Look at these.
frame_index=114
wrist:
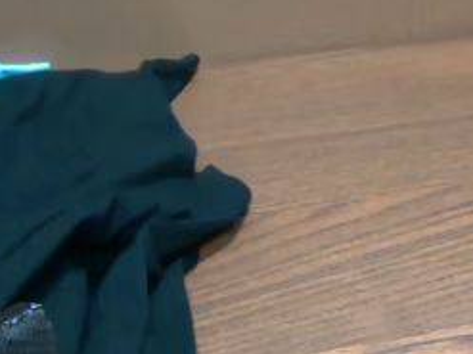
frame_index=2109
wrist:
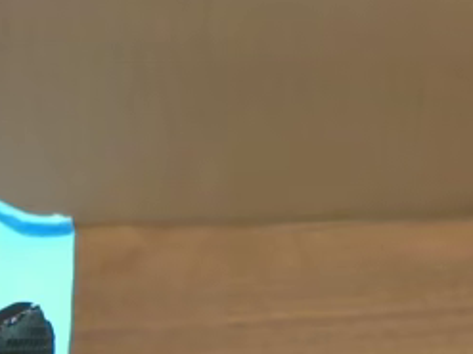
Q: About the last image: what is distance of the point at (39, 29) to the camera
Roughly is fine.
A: 593 mm
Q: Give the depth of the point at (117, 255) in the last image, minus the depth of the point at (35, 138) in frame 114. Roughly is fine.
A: 136 mm
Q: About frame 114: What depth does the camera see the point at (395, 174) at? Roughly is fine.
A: 433 mm
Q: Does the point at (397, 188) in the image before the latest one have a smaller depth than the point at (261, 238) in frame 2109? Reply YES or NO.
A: YES
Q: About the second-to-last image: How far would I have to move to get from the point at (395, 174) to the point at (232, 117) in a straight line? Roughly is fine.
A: 157 mm
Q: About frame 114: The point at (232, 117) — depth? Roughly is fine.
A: 529 mm
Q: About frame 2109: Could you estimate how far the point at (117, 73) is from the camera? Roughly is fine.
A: 613 mm
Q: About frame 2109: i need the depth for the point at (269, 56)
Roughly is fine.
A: 611 mm
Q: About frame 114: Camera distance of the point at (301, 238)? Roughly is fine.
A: 391 mm
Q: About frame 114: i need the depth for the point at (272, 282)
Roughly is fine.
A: 362 mm
